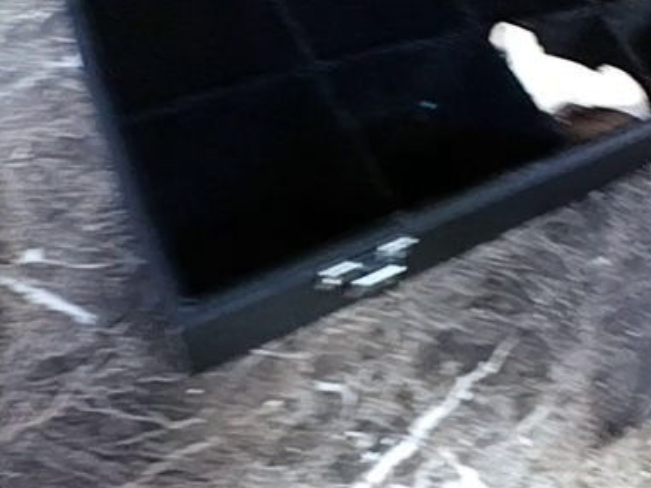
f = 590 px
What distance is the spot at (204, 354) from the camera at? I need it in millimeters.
203 mm.
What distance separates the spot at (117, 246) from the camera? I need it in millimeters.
245 mm.
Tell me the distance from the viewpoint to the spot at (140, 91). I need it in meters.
0.260 m.
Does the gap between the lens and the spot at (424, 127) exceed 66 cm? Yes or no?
No.
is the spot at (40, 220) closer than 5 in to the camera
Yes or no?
No.
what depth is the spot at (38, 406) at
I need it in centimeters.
21.5 cm.
